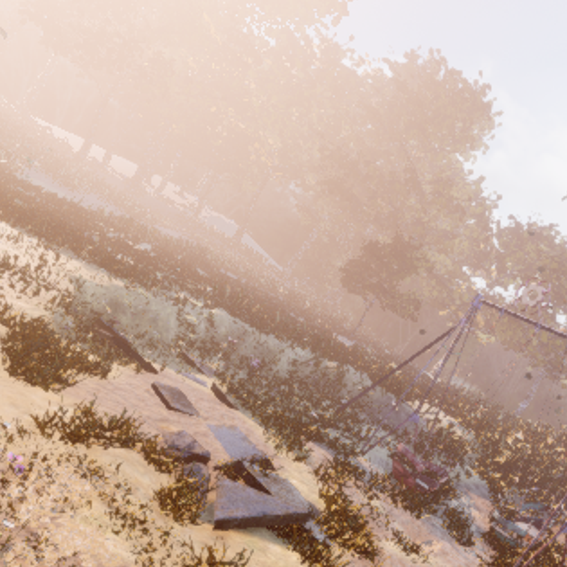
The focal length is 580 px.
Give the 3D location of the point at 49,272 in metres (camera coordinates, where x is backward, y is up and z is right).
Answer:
(-15.98, 0.20, -6.10)

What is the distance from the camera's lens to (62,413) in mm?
9017

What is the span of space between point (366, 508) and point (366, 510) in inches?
2.9

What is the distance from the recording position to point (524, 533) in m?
15.0

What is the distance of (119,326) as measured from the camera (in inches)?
715

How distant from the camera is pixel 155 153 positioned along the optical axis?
7043 cm

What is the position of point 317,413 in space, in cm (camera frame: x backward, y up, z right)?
(-1856, -431, 118)

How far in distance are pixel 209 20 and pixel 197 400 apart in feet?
165

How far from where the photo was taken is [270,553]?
29.7ft

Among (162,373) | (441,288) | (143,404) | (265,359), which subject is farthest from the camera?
(441,288)

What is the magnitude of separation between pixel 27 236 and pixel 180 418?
8.89m

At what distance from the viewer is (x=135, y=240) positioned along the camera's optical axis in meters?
34.8

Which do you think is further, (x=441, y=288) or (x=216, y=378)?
(x=441, y=288)

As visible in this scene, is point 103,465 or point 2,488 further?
point 103,465

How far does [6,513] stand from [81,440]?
2.55 m

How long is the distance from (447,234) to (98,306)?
42.6m

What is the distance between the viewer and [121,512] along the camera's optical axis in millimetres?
7869

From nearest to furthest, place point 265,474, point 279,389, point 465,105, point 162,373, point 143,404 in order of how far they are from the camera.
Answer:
point 265,474 → point 143,404 → point 162,373 → point 279,389 → point 465,105

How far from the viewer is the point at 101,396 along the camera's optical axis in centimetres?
1223

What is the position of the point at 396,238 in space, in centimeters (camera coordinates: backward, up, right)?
(-4436, 332, 894)

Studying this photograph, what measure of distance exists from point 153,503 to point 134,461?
897 mm

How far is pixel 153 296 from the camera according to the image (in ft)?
66.9
